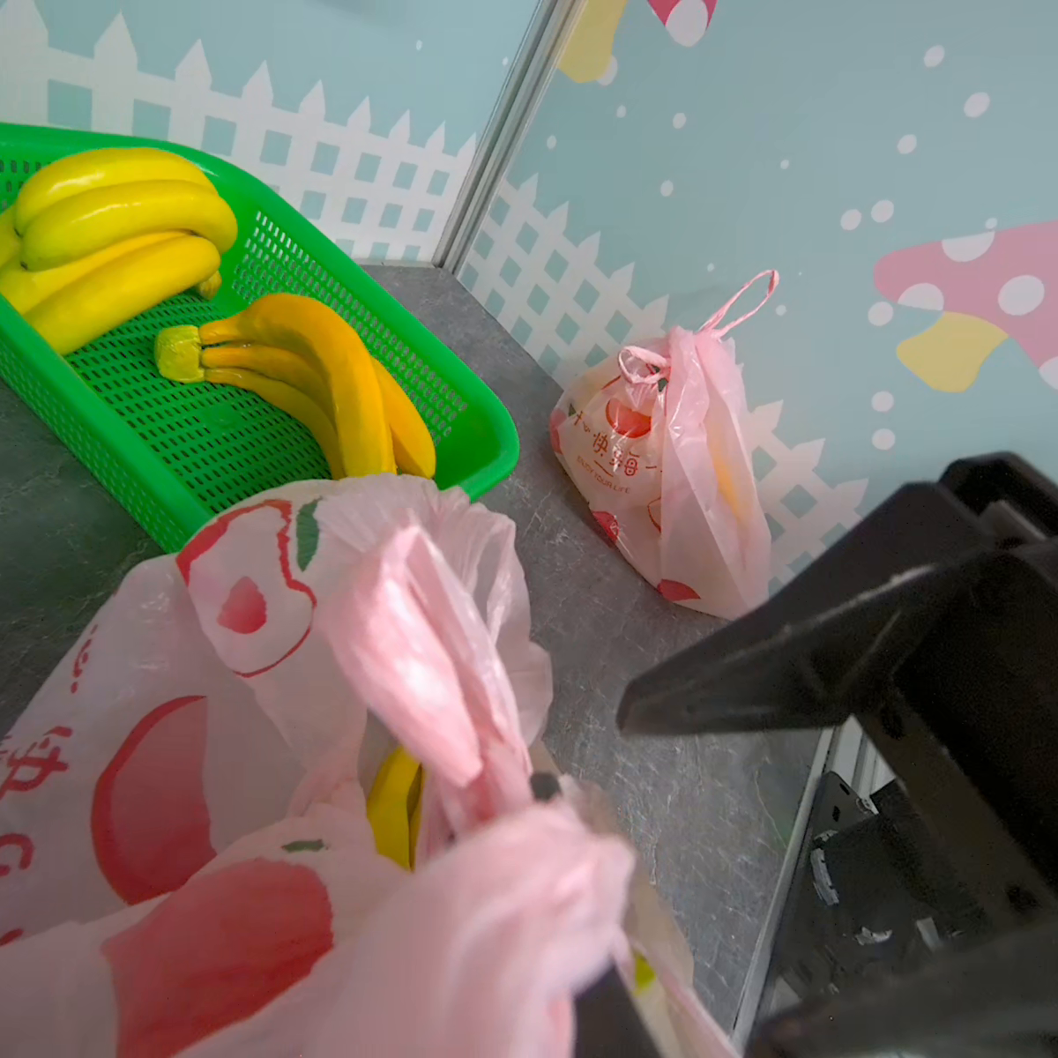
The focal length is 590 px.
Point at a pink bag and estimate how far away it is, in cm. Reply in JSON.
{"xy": [644, 428], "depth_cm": 54.0}
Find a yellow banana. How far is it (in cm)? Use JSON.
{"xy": [104, 167], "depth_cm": 37.8}
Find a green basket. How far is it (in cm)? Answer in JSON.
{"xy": [210, 428], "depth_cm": 43.2}
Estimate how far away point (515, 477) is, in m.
0.60
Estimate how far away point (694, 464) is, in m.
0.53
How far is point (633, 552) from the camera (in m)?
0.59
